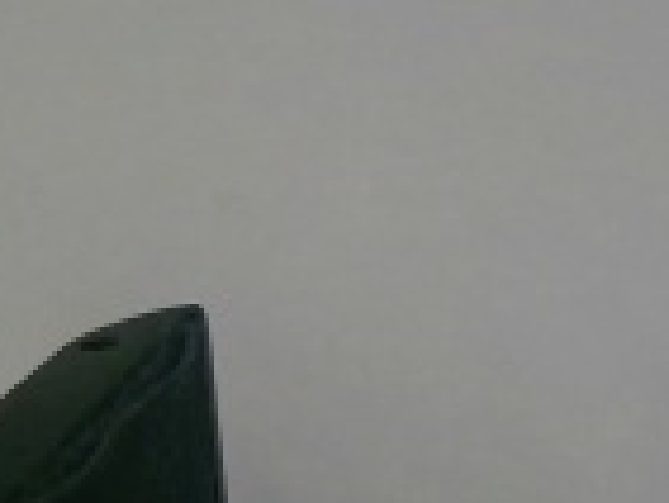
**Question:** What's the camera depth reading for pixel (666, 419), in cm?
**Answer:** about 16 centimetres

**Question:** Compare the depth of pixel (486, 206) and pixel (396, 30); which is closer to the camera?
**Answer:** pixel (486, 206)

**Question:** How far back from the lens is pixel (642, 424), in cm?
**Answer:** about 16 centimetres

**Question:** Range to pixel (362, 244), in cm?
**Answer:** about 18 centimetres

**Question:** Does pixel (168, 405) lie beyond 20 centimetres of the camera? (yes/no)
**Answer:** no

